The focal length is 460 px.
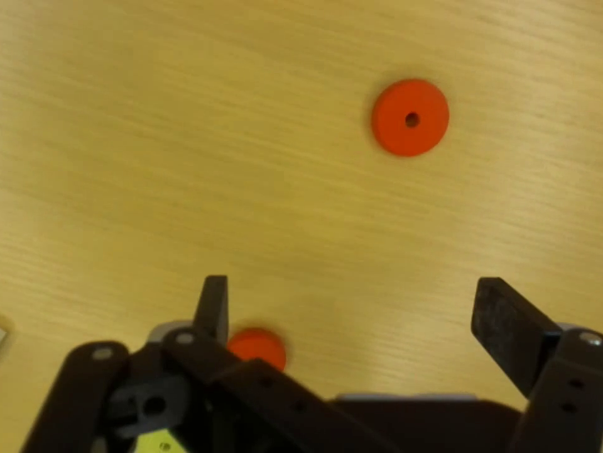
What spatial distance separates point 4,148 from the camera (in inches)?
9.07

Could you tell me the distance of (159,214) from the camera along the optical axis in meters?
0.25

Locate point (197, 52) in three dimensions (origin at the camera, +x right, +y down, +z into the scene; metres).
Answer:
(-0.051, -0.085, 0.222)

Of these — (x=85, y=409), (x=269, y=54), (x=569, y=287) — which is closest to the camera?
(x=85, y=409)

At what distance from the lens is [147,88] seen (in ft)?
0.74

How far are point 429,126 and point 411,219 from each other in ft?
0.17

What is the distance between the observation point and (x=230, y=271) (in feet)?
0.86

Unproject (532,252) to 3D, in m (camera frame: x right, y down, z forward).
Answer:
(0.129, 0.015, 0.270)

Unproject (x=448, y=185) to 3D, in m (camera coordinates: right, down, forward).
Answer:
(0.078, -0.022, 0.254)

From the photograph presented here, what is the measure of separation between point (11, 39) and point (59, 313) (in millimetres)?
151

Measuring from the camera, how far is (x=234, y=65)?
225 mm

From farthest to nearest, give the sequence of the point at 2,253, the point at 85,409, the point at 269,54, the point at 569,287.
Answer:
the point at 569,287 → the point at 2,253 → the point at 269,54 → the point at 85,409

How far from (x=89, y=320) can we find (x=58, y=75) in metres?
0.14

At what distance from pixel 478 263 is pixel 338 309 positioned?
0.08 metres

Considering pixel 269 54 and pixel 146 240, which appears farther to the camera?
pixel 146 240

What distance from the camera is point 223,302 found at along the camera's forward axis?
137mm

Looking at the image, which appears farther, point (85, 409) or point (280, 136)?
point (280, 136)

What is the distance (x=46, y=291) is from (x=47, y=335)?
30mm

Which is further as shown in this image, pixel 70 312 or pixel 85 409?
pixel 70 312

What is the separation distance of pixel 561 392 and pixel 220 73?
7.61 inches

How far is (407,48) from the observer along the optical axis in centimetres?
22.8

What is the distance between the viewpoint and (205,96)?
229 mm

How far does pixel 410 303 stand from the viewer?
277 millimetres
